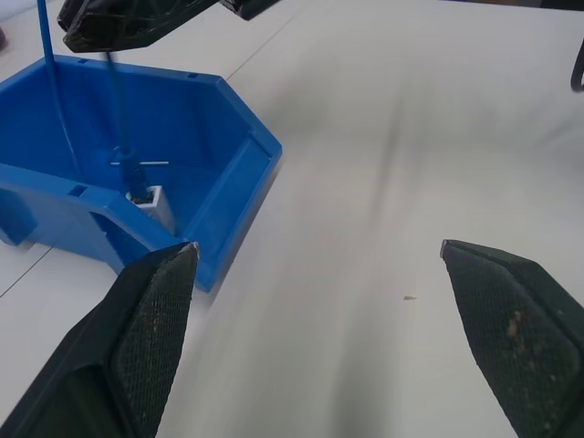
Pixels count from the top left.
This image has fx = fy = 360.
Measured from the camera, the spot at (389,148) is 0.318 m away.
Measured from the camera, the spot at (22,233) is 0.251 m away.
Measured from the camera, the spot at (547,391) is 0.062 m away.
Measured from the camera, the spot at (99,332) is 0.060 m away.
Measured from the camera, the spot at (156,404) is 0.071 m away.
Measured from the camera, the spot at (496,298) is 0.077 m away.
